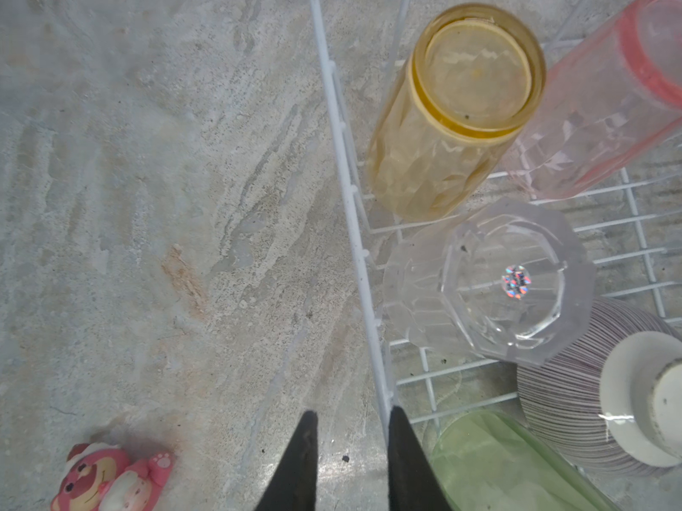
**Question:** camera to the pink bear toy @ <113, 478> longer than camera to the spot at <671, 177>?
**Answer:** no

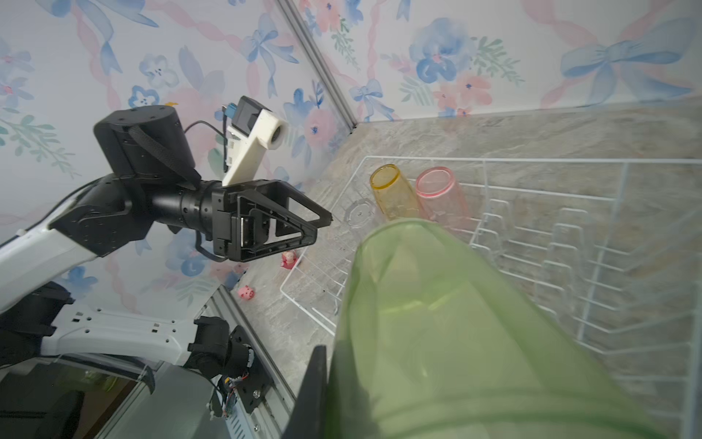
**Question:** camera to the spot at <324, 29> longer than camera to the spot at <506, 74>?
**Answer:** yes

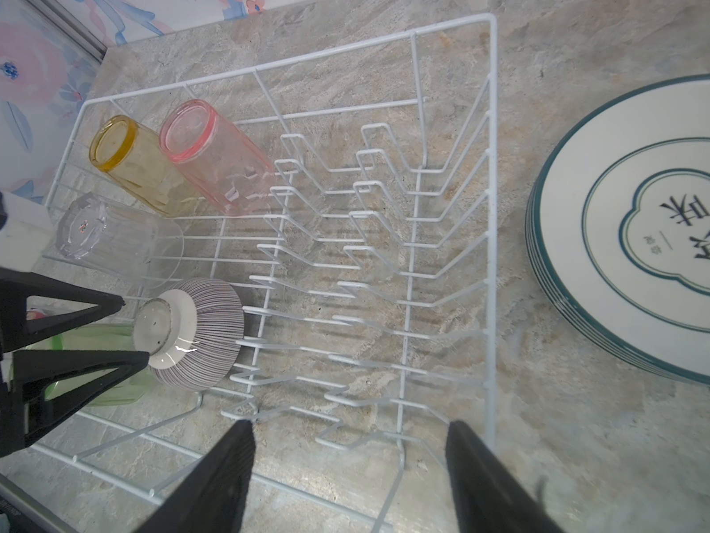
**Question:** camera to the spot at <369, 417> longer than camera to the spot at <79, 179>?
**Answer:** no

